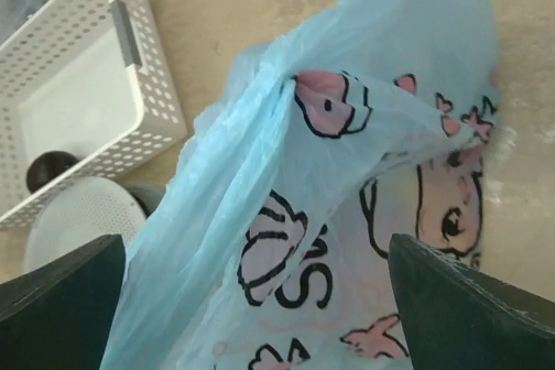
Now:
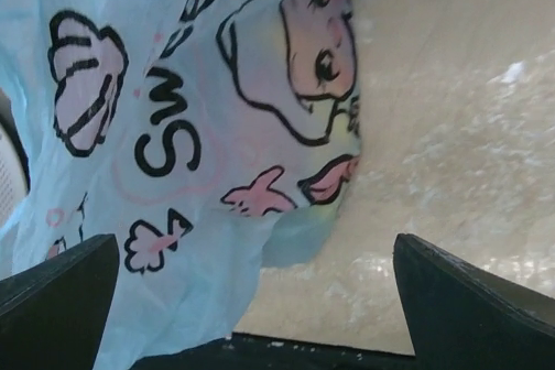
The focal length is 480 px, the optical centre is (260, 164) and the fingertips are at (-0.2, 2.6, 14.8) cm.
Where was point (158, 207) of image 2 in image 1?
[284, 335]
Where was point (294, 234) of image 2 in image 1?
out of view
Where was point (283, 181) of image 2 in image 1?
[398, 328]
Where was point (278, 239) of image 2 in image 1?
out of view
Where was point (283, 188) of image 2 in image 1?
[397, 336]
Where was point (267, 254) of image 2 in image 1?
out of view
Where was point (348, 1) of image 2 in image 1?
[480, 162]
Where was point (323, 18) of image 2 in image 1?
[455, 176]
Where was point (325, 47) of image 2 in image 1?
[454, 204]
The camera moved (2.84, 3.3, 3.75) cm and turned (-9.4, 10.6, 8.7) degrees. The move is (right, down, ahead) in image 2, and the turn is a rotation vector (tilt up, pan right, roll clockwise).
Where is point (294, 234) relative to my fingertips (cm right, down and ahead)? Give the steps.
Same point in image 1: out of view, so can't triangulate
Depth ≈ 34.4 cm
Right of the camera = (x − centre x) × depth / focal length = (294 − 260) × 34.4 / 480 = 2.4 cm
Down from the camera = (y − centre y) × depth / focal length = (234 − 164) × 34.4 / 480 = 5.0 cm
From the fingertips = (right, down, depth) − fingertips = (2.4, 5.0, 34.4) − (-0.2, 2.6, 14.8) = (2.6, 2.4, 19.6) cm
Is that point where the fingertips would close? no
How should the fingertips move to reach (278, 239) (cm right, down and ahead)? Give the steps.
Same point in image 1: out of view, so can't triangulate
Depth ≈ 34.3 cm
Right of the camera = (x − centre x) × depth / focal length = (278 − 260) × 34.3 / 480 = 1.3 cm
Down from the camera = (y − centre y) × depth / focal length = (239 − 164) × 34.3 / 480 = 5.4 cm
From the fingertips = (right, down, depth) − fingertips = (1.3, 5.4, 34.3) − (-0.2, 2.6, 14.8) = (1.5, 2.8, 19.5) cm
Is that point where the fingertips would close? no
